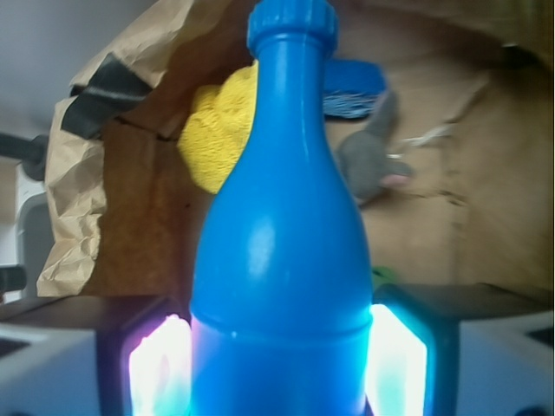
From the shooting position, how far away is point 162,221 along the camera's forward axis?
20.9 centimetres

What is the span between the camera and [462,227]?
15.4 cm

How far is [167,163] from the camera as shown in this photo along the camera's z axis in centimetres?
20.2

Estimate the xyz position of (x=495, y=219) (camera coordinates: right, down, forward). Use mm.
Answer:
(127, 4, 148)

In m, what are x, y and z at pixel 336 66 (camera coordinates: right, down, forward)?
(0.041, -0.082, 0.157)

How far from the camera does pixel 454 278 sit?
0.505ft

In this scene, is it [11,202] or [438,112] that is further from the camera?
[11,202]

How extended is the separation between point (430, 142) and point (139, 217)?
18.9 cm

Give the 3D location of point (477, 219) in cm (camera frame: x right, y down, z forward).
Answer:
(11.8, 0.4, 15.1)

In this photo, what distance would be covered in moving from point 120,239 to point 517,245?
231 mm

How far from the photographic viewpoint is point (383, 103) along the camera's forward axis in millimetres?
158

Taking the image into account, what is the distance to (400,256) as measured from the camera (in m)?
0.17

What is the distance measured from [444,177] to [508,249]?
0.169 feet

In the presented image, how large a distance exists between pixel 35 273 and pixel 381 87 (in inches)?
15.13

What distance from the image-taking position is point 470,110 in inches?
6.04

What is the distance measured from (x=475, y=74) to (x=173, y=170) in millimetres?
202

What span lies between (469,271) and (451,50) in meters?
0.12

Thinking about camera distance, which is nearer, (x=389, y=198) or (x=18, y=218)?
(x=389, y=198)

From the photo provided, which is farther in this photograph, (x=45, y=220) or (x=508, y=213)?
(x=45, y=220)

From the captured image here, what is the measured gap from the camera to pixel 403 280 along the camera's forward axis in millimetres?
163

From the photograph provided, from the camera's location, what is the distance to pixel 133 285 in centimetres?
18.8
